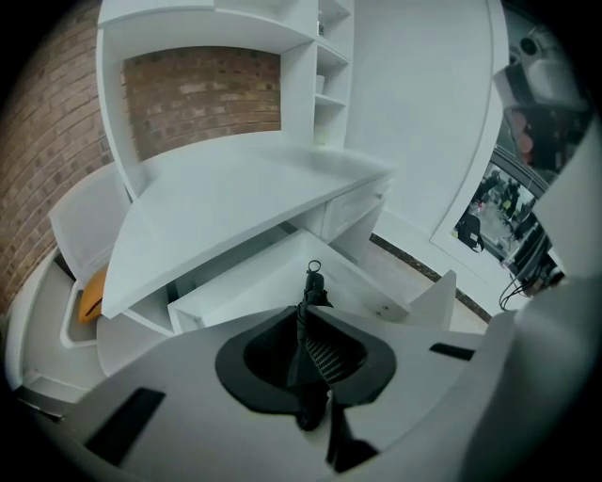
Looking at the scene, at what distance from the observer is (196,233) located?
16.5cm

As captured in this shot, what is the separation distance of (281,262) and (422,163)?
1.09 metres

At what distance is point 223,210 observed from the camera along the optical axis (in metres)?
0.20

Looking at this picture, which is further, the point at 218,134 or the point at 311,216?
the point at 218,134

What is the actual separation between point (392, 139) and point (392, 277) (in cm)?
103.4

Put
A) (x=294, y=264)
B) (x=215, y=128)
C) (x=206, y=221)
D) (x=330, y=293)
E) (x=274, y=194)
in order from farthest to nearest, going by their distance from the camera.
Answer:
1. (x=215, y=128)
2. (x=294, y=264)
3. (x=330, y=293)
4. (x=274, y=194)
5. (x=206, y=221)

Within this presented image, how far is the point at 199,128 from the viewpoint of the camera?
456 mm

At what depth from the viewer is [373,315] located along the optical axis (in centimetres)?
28.6

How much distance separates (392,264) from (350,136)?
1.10 m

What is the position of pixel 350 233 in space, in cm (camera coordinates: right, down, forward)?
(35.7, -3.7, 104.4)

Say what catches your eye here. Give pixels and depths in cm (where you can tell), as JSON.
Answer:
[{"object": "umbrella", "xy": [312, 283]}, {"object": "drawer", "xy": [249, 287], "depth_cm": 32.5}]

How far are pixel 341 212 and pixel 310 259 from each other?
5.81 inches

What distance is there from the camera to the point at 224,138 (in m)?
0.51

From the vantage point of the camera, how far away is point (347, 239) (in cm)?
109.1

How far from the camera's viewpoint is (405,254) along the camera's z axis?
108.6 centimetres

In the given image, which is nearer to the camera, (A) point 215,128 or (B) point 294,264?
(B) point 294,264

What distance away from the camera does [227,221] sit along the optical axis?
0.18 metres

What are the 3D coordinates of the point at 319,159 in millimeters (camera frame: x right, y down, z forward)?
(55, -268, 444)
